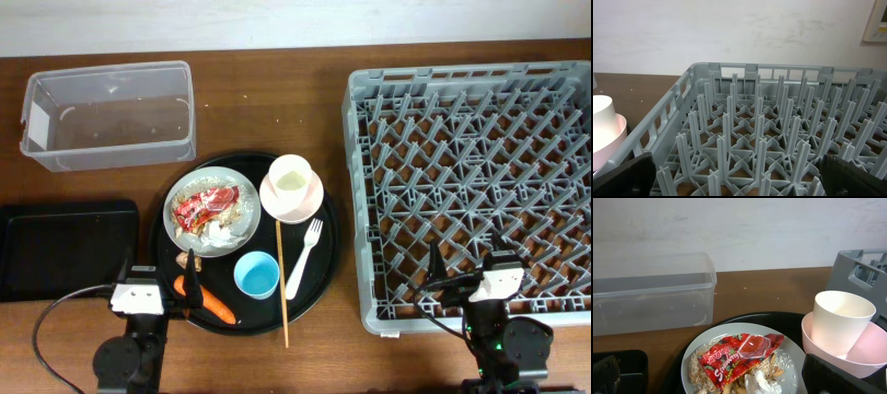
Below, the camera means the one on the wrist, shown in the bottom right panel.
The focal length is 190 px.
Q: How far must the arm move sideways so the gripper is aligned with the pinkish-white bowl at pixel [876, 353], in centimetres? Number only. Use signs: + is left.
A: -23.7
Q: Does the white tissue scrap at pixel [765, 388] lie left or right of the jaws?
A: right
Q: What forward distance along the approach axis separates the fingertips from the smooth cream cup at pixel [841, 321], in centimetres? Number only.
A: 14.4
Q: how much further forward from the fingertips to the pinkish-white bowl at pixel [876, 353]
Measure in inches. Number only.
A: 5.5
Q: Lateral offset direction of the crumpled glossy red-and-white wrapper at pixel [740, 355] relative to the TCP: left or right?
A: right
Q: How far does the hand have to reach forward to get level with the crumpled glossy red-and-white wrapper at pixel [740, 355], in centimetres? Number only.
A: 12.8
